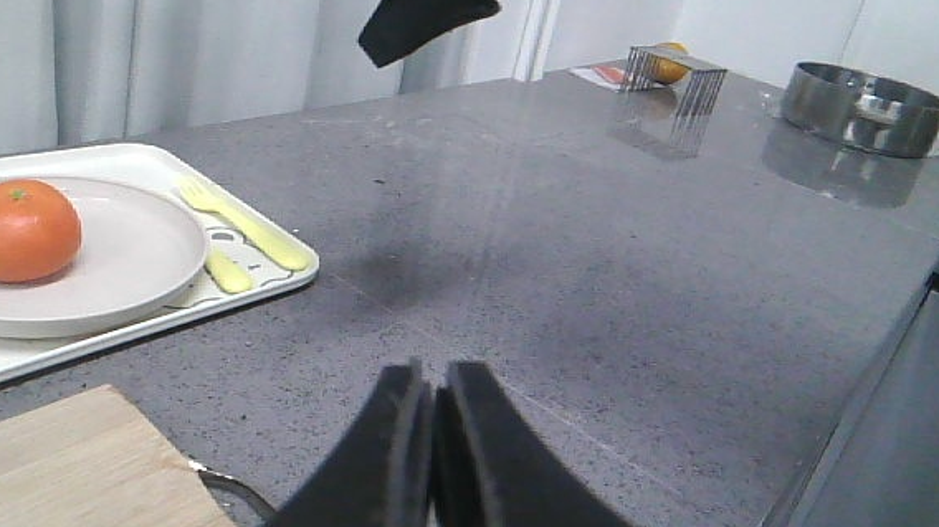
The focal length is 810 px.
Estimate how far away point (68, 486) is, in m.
0.371
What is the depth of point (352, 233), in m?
0.689
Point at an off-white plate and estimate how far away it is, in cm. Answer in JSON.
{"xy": [152, 266], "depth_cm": 57.7}
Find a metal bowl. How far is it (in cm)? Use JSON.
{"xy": [865, 108], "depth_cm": 125.8}
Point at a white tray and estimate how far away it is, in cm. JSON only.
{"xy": [103, 339], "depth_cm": 47.5}
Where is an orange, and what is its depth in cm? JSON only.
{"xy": [17, 230], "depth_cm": 49.4}
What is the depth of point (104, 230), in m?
0.609
